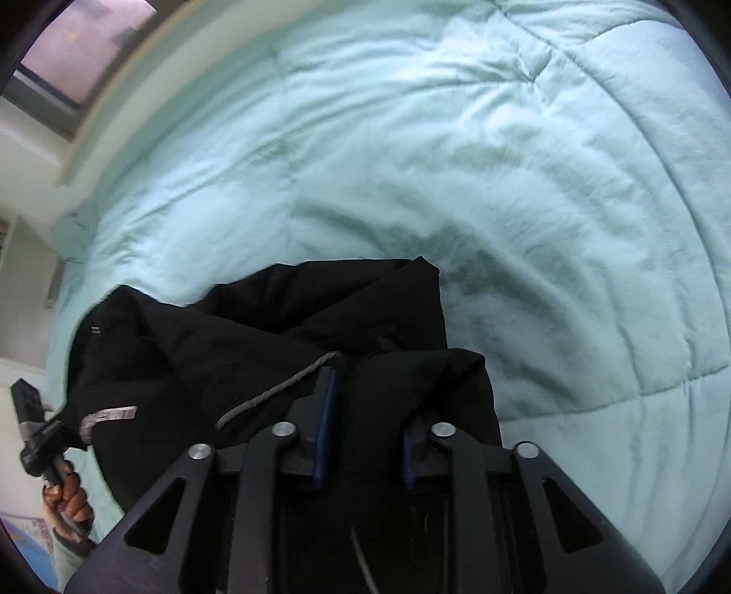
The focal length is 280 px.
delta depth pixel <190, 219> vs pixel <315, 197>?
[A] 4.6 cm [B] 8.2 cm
[B] 8.2 cm
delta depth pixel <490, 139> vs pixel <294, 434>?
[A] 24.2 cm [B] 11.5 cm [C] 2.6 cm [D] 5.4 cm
[B] 11.5 cm
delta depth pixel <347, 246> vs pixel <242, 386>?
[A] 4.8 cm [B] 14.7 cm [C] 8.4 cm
[C] 8.4 cm
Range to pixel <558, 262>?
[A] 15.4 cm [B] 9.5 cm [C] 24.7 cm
[A] 15.4 cm
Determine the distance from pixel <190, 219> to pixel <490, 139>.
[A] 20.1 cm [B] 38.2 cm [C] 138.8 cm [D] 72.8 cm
[B] 38.2 cm
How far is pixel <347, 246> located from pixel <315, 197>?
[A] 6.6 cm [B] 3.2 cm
[A] 6.6 cm
